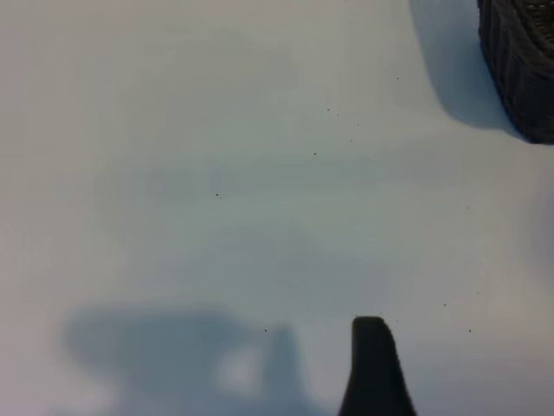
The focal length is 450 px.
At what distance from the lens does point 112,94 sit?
42.2cm

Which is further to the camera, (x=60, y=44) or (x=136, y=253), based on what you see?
(x=60, y=44)

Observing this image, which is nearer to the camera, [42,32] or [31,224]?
[31,224]

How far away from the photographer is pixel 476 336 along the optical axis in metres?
0.31

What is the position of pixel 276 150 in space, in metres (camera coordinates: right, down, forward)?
(-0.005, -0.040, 0.389)

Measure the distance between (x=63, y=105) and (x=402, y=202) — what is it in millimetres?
316

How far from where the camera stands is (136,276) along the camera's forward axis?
33.4 centimetres

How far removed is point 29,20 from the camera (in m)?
0.47

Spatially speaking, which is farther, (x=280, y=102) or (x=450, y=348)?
(x=280, y=102)

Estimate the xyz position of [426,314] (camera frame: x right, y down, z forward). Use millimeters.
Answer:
(102, 83, 318)

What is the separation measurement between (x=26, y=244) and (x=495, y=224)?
0.36 metres

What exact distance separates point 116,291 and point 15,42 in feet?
0.98

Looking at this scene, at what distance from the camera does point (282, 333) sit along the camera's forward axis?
31.2 cm

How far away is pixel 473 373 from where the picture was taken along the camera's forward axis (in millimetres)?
299

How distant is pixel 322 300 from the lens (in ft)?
1.06

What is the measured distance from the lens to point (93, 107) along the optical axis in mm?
414

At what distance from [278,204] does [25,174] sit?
0.21 meters

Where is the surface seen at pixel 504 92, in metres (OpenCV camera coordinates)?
(0.193, -0.091, 0.393)

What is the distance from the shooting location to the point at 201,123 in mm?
403

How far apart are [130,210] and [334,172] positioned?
170mm

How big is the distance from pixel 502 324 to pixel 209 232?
0.728 ft
